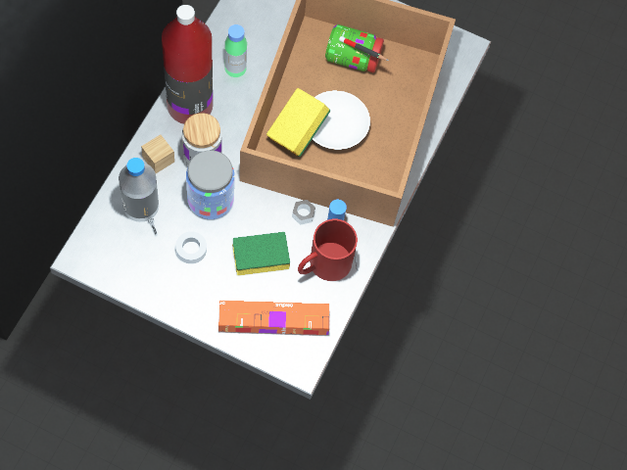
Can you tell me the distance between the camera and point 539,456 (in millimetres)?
2826

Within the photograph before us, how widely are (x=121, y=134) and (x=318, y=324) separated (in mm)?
967

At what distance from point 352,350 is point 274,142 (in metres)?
0.679

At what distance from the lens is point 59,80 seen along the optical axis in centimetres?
246.6

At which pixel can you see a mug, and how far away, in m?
(331, 251), 2.322 m

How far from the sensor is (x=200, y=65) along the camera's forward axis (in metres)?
2.236

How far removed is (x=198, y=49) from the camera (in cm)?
220.0

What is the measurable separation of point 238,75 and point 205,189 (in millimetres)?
330

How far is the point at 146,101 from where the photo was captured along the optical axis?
10.002ft

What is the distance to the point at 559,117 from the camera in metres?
3.192

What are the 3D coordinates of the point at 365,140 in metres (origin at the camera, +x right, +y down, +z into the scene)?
(0.100, -0.181, 2.423)

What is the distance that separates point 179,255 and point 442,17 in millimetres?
674

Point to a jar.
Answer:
(350, 53)

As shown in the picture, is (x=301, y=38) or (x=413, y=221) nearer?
(x=301, y=38)

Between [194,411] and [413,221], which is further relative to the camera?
[413,221]

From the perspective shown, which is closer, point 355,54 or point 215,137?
point 215,137

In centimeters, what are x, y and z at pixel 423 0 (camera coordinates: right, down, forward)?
(28.8, -61.3, 331.2)

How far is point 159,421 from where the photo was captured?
110.34 inches

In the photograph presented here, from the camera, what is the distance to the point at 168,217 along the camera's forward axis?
2.333 m
